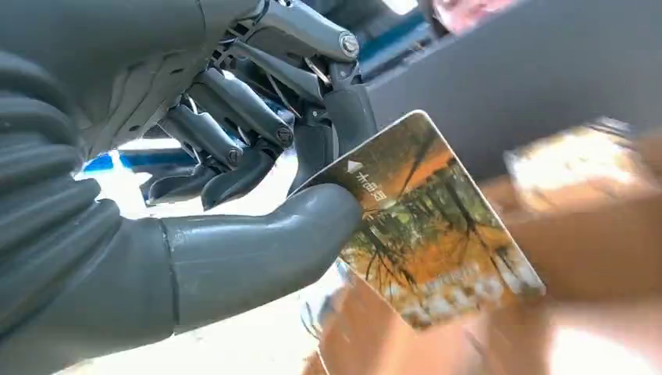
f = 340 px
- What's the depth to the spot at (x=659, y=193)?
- 4.4 in.
